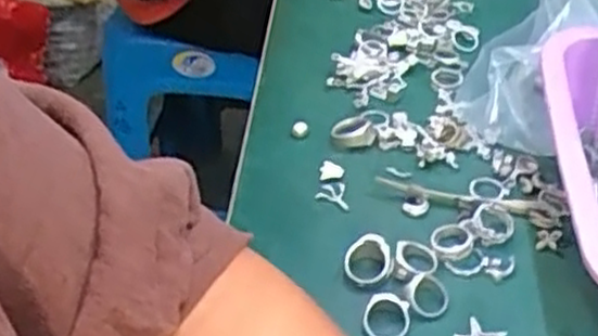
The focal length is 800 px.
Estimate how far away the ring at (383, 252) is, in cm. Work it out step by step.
Endpoints: (368, 233), (368, 286)
Real span ~ 2.8 cm
Span in the image = 286 - 233 = 53 px
Distance = focal length * real span / span in the image = 800 * 2.8 / 53 = 42.3 cm
